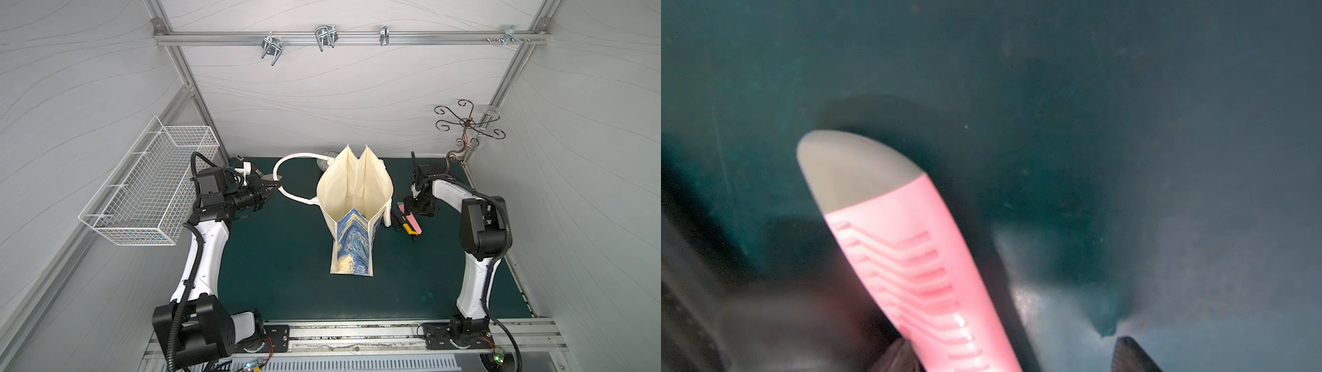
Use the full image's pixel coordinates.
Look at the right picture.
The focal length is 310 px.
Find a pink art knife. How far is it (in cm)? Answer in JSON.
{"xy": [910, 261], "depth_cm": 8.2}
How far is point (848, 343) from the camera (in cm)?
8.9
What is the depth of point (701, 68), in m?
0.091
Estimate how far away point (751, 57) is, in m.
0.089
